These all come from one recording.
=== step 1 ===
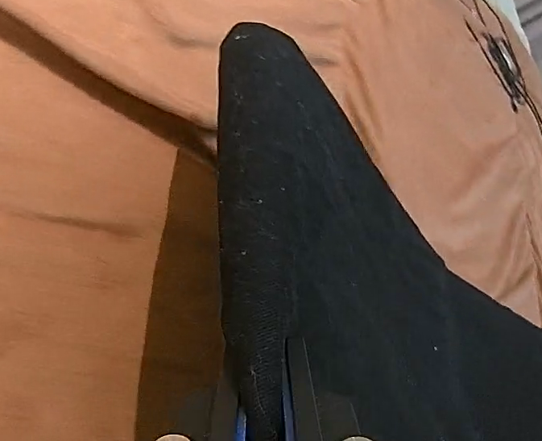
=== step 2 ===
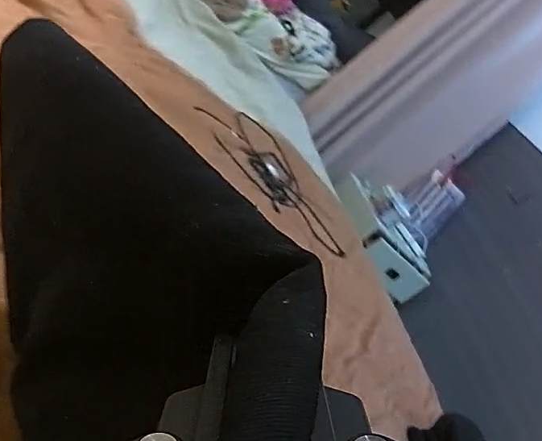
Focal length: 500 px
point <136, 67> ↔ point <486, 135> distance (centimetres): 168.0
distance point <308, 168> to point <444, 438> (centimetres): 72.7
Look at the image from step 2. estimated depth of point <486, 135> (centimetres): 196.5
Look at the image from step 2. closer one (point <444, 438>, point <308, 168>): point <444, 438>
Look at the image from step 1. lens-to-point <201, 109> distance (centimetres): 25.1
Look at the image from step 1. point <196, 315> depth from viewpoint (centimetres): 21.3
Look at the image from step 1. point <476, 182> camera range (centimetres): 49.6
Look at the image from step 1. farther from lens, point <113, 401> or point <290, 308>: point <113, 401>
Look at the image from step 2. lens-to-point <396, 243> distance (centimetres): 173.4
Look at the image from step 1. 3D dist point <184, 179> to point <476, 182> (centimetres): 37.1
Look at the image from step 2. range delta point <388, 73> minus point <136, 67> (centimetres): 92.9
